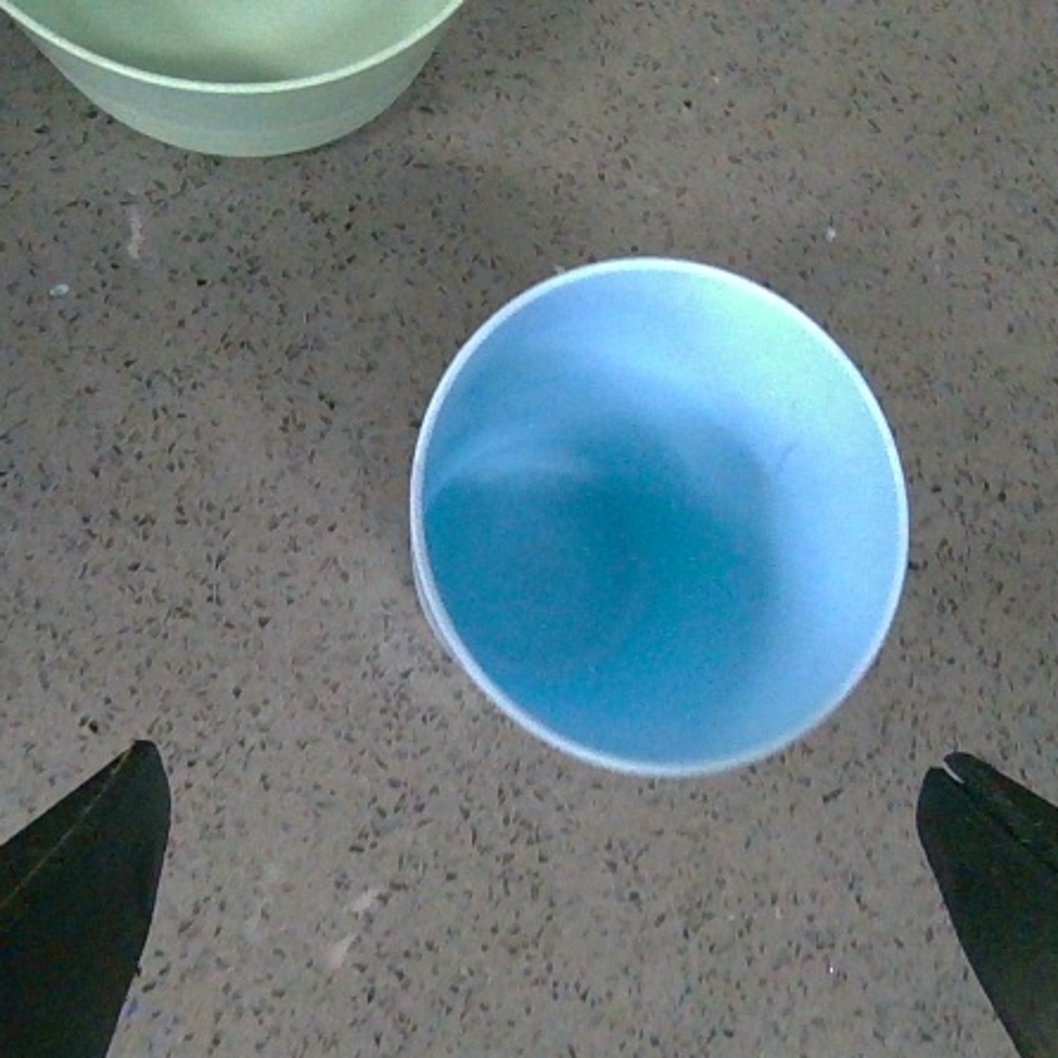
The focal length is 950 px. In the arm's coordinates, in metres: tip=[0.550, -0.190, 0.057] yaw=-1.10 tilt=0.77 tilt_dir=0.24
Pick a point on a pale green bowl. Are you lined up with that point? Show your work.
Pale green bowl: at (176, 53)
Going straight down, the gripper lands at: (373, 789)
Gap right in the image ≈ -0.054 m
Gap up in the image ≈ 0.167 m
Image right, in the arm's axes = (cos(yaw), sin(yaw)) = (cos(-1.10), sin(-1.10)) = (0.454, -0.891)
Image up, in the arm's axes = (-sin(yaw), cos(yaw)) = (0.891, 0.454)
Move = gap right × image right + gap up × image up = -0.054 × (0.454, -0.891) + 0.167 × (0.891, 0.454) = (0.124, 0.124) m
Goal = tip + move = (0.550, -0.190) + (0.124, 0.124) = (0.674, -0.066) m
Distance to move = √(0.124² + 0.124²) = 0.175 m
Lined up (within 0.02 m)? 0.175 ≥ 0.02, so no
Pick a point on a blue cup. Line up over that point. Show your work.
Blue cup: at (603, 603)
Going straight down, the gripper lands at: (373, 789)
Gap right in the image ≈ 0.050 m
Gap up in the image ≈ 0.043 m
Image right, in the arm's axes = (cos(yaw), sin(yaw)) = (cos(-1.10), sin(-1.10)) = (0.454, -0.891)
Image up, in the arm's axes = (-sin(yaw), cos(yaw)) = (0.891, 0.454)
Move = gap right × image right + gap up × image up = 0.050 × (0.454, -0.891) + 0.043 × (0.891, 0.454) = (0.061, -0.025) m
Goal = tip + move = (0.550, -0.190) + (0.061, -0.025) = (0.611, -0.215) m
Distance to move = √(0.061² + (-0.025)²) = 0.066 m
Lined up already (within 0.02 m)? 0.066 ≥ 0.02, so no
